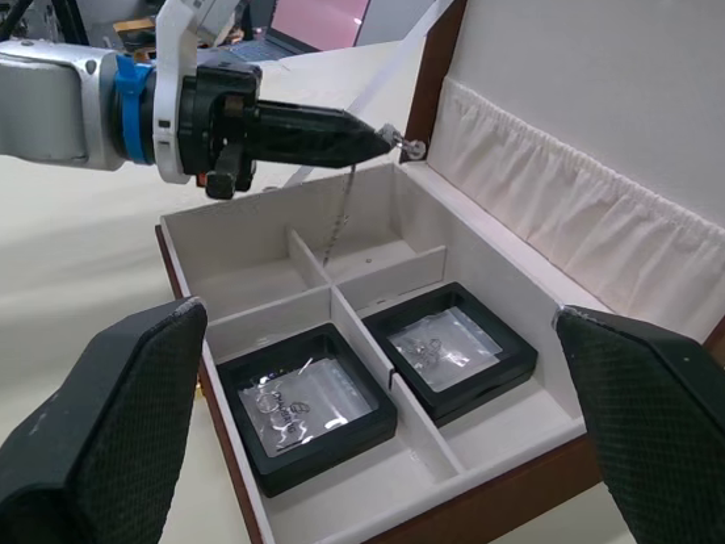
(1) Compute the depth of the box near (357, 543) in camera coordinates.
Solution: Around 165 mm.
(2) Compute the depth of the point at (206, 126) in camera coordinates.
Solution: Around 254 mm.
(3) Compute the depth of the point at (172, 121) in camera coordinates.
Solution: Around 247 mm.
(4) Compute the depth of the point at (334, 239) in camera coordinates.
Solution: Around 357 mm.
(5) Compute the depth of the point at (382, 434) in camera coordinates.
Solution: Around 241 mm.
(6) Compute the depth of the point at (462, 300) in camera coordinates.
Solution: Around 300 mm.
